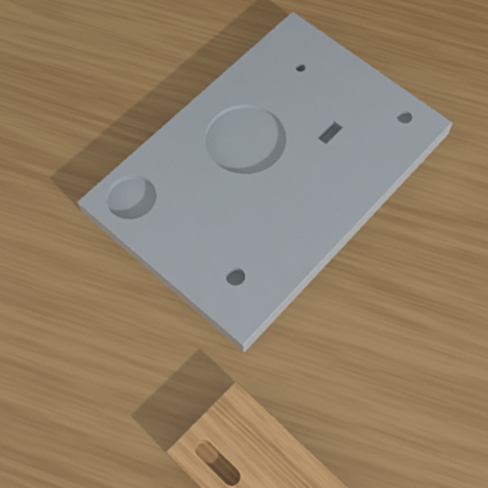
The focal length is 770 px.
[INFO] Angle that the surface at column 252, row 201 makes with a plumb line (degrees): 90°
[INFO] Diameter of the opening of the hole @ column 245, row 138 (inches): 2.0 inches
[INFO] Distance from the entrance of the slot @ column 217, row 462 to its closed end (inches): 0.3 inches
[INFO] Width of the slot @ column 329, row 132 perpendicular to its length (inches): 0.3 inches
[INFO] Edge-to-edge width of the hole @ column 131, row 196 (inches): 1.2 inches
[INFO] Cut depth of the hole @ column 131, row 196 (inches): 0.2 inches
